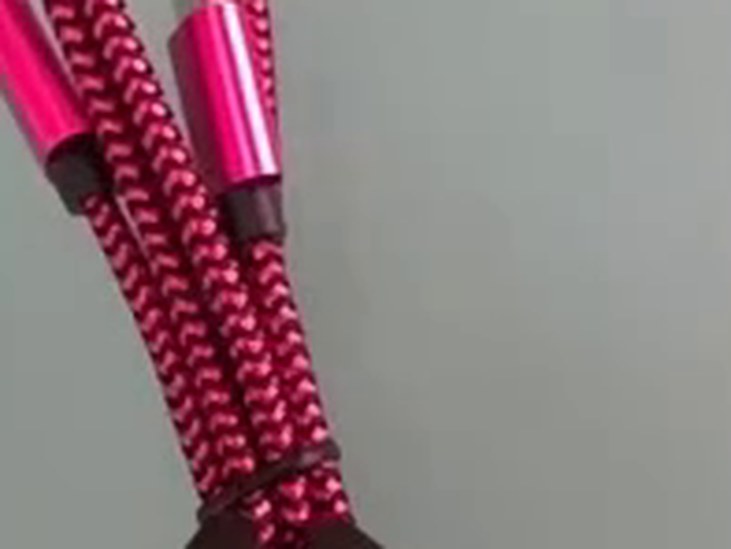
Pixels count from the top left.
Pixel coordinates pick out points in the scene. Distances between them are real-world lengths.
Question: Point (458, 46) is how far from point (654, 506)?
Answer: 2.8 inches

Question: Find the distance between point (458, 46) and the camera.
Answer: 7.2 inches

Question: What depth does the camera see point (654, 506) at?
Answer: 6.5 inches

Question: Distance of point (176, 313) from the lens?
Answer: 4.1 inches

